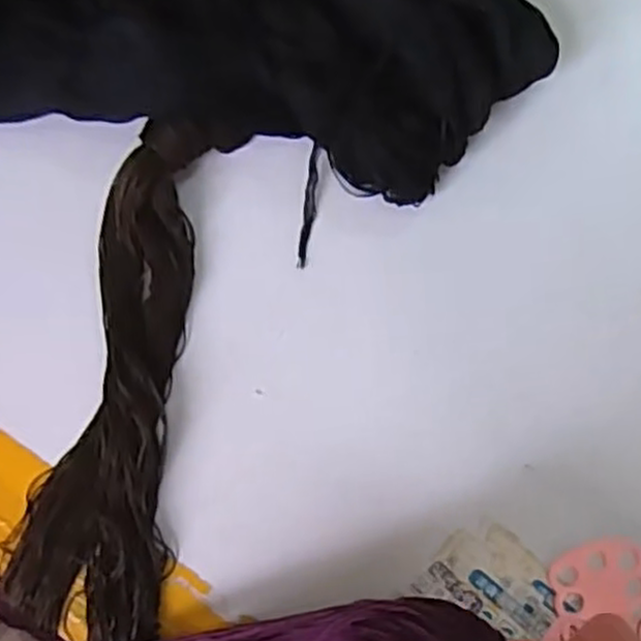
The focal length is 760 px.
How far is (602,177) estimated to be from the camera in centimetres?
44.3

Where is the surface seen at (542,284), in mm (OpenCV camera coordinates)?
(127, -20, 433)

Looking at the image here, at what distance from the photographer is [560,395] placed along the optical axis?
0.42m

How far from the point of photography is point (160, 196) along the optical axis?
0.43m

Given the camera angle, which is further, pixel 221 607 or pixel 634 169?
pixel 634 169

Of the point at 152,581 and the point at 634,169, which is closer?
the point at 152,581

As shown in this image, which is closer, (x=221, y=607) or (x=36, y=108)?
(x=221, y=607)

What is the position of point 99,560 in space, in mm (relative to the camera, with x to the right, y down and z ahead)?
(-114, 125, 397)

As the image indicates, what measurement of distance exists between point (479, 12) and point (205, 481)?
0.28 metres

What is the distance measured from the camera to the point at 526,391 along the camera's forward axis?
425 millimetres

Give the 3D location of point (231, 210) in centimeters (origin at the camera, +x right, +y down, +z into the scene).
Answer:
(-4.7, -5.7, 43.7)

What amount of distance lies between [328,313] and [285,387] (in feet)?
0.16

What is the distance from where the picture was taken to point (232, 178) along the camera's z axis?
44.1 centimetres

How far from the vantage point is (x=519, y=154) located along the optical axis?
1.464ft

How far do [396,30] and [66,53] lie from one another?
17.6 centimetres

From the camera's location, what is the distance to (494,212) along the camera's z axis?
0.44 m

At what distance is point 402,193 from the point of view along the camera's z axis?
427mm

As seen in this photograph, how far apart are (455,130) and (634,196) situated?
11.7 centimetres

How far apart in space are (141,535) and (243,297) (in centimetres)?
13.7

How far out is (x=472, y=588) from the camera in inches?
15.67

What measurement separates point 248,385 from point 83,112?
16.4 centimetres
